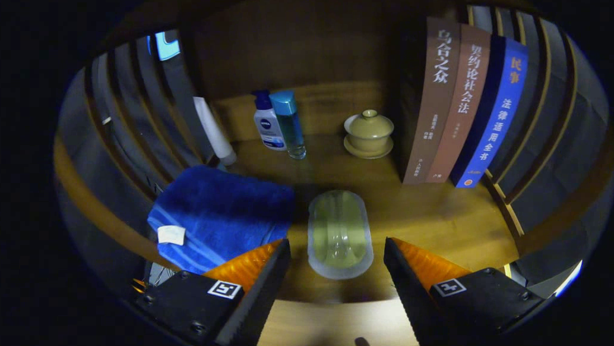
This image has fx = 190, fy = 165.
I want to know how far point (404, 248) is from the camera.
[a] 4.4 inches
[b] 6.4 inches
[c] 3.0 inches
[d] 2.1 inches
a
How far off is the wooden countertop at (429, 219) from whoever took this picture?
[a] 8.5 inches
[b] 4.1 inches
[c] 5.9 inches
a
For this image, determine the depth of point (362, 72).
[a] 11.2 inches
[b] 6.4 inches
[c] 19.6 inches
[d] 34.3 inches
a
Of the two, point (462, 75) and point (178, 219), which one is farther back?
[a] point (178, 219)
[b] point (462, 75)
a
